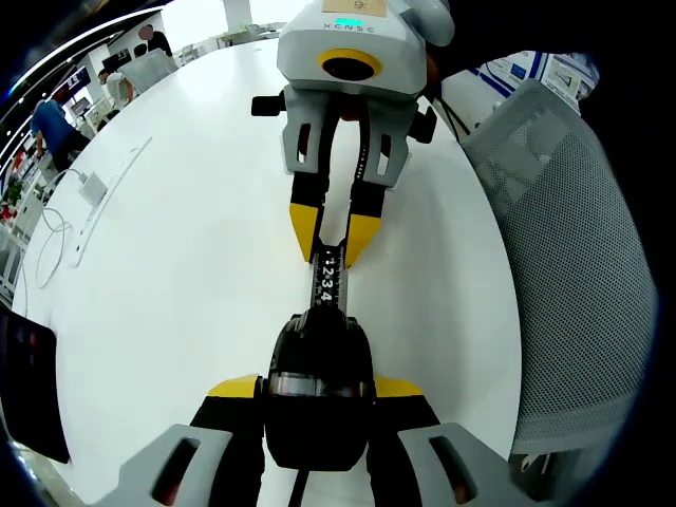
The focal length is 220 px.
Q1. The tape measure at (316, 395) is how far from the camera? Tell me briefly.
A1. 0.071m from the camera.

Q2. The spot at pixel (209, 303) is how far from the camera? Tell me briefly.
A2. 0.171m from the camera.

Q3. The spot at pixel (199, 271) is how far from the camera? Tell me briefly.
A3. 0.182m from the camera.

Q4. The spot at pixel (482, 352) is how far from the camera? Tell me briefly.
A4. 0.154m from the camera.

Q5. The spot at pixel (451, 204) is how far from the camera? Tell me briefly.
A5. 0.219m from the camera.

